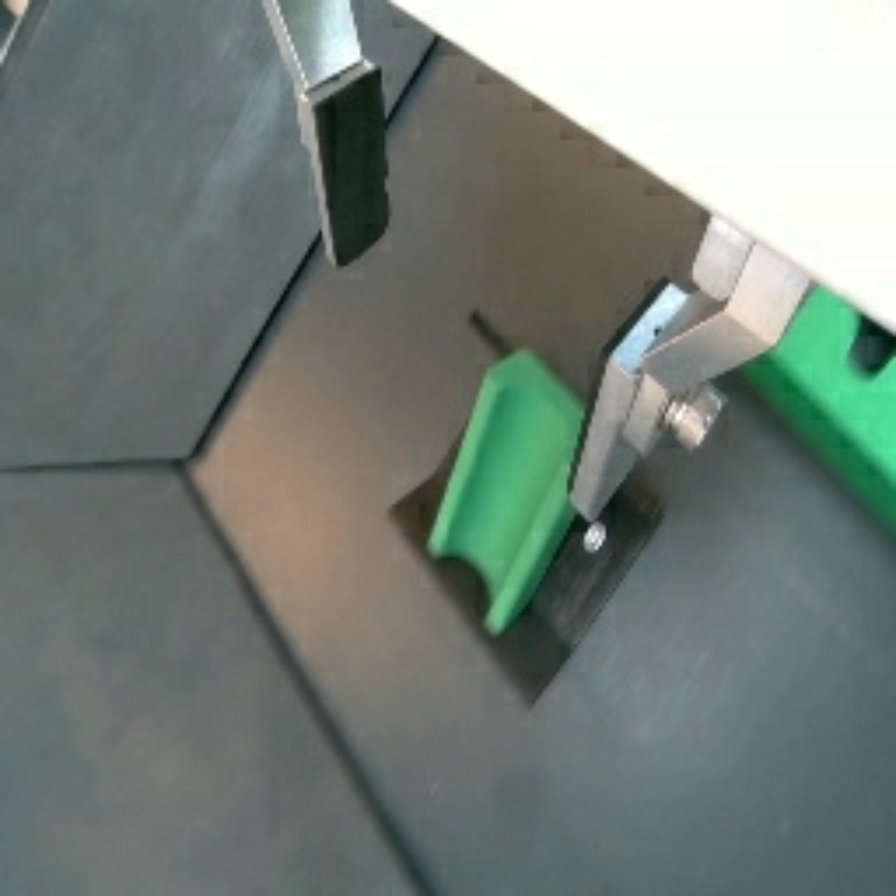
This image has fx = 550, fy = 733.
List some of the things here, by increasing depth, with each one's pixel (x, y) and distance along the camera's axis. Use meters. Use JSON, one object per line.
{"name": "green plastic part", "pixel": [845, 414], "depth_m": 0.241}
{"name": "green plastic part", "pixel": [505, 509], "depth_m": 0.300}

